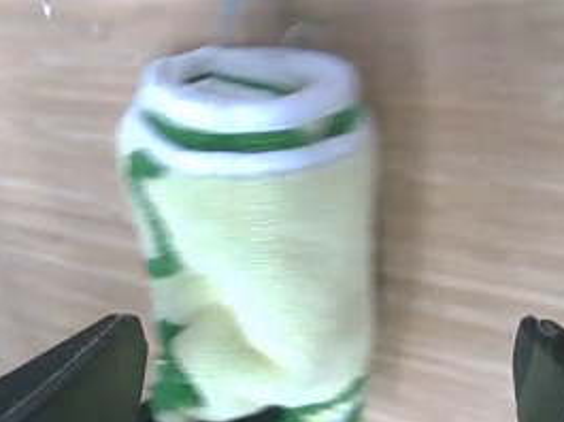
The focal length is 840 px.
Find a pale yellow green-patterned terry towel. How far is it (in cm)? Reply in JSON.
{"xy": [243, 141], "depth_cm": 18.9}
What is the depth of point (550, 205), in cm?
22.5
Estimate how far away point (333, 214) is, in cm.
20.4
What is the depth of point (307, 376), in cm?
22.0
